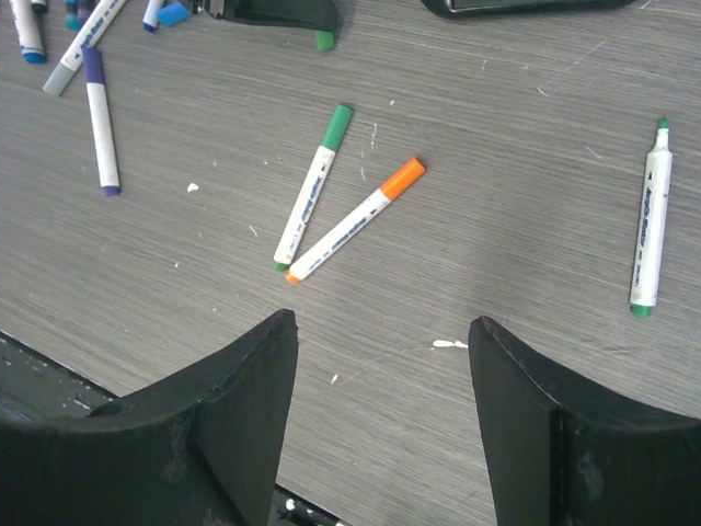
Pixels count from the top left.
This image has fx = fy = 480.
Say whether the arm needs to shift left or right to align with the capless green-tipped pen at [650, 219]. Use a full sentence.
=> For alignment with the capless green-tipped pen at [650, 219], the direction of travel is right.
